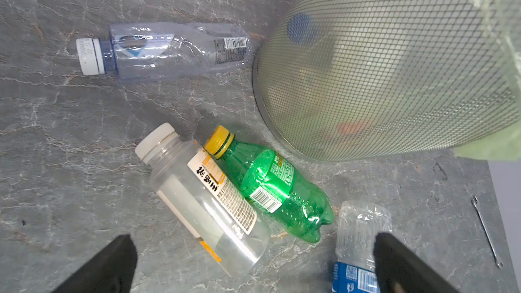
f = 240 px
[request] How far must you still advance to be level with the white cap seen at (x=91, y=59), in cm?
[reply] Approximately 15.9 cm.
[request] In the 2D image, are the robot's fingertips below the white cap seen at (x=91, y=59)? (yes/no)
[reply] Yes.
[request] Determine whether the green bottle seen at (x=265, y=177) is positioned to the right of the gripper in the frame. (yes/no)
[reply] yes
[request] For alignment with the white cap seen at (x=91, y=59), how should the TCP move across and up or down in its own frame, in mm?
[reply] Aligning the claw with the white cap seen at (x=91, y=59) in the gripper's frame takes 142 mm to the left and 29 mm up.
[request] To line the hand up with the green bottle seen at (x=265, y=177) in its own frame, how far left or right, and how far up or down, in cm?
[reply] Move the gripper 1.9 cm to the right and 7.8 cm down.
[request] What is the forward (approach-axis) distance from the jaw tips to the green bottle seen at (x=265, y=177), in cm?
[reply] Approx. 13.2 cm.
